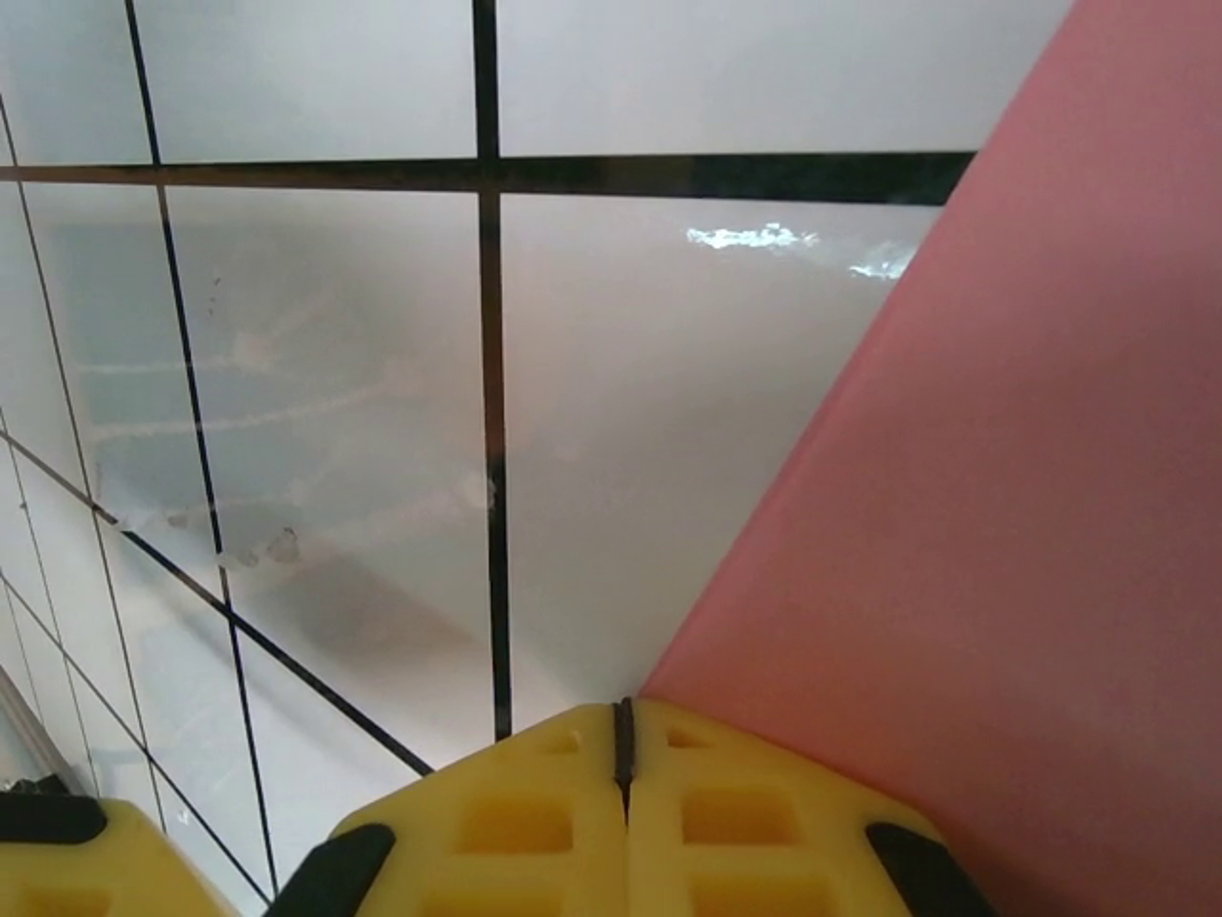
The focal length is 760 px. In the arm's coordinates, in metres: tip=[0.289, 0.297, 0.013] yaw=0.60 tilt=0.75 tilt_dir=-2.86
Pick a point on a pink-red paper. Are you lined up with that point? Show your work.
Pink-red paper: pixel (965, 602)
Spot straight below the gripper: (640, 735)
Offset right in the image ≈ 0.036 m
Offset up in the image ≈ 0.028 m
Image right, in the arm's axes = (cos(yaw), sin(yaw)) = (cos(0.60), sin(0.60)) = (0.825, 0.565)
Image up, in the arm's axes = (-sin(yaw), cos(yaw)) = (-0.565, 0.825)
Move = offset right × image right + offset up × image up = 0.036 × (0.825, 0.565) + 0.028 × (-0.565, 0.825) = (0.014, 0.043) m
New position = tip + move = (0.289, 0.297) + (0.014, 0.043) = (0.303, 0.340) m
Length of the move = √(0.014² + 0.043²) = 0.045 m
Lined up (within 0.02 m)? 0.045 ≥ 0.02, so no
